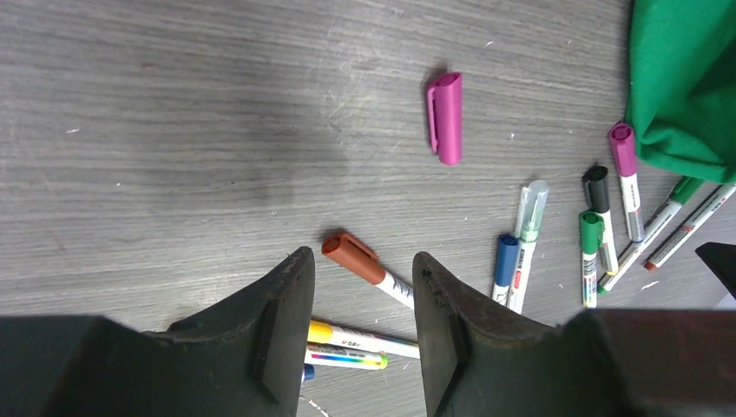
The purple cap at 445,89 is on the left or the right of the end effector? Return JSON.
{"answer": "right"}
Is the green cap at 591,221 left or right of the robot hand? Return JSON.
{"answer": "right"}
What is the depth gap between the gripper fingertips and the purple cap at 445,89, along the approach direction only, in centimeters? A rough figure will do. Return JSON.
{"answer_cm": 5}
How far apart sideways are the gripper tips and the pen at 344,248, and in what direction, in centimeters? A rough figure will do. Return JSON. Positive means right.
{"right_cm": -1}
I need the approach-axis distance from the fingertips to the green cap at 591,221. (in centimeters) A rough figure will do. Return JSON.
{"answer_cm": 8}
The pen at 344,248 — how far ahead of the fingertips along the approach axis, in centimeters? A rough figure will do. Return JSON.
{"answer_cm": 2}
